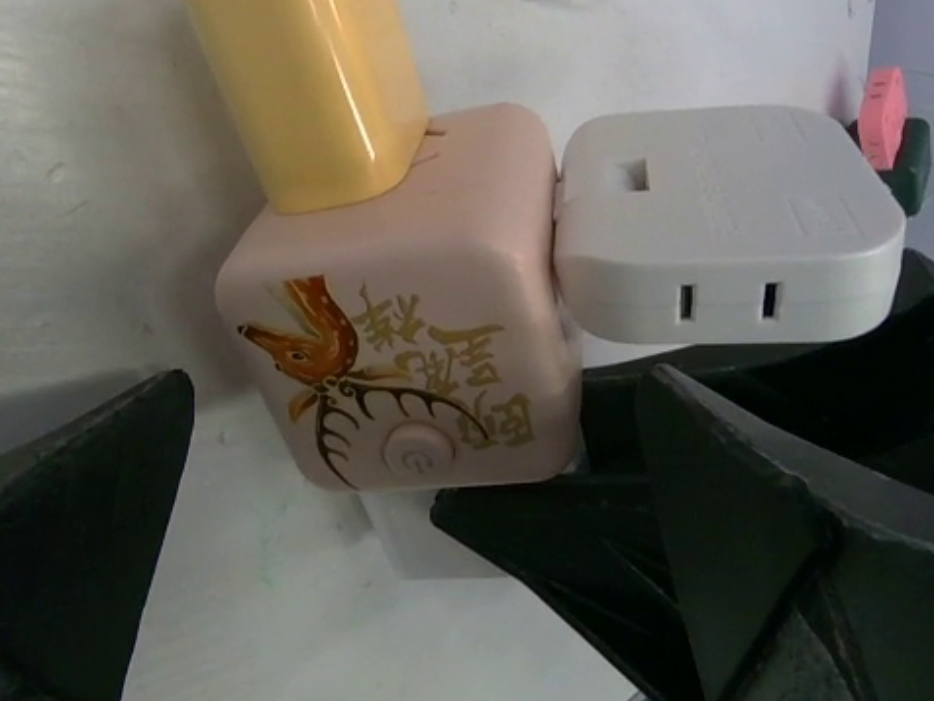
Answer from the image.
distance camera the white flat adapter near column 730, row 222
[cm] 12cm
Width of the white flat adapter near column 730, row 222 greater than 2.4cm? Yes
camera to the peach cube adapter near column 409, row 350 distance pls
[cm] 13cm
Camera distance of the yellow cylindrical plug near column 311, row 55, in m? 0.12m
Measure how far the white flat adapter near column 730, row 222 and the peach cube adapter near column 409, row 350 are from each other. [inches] 2in
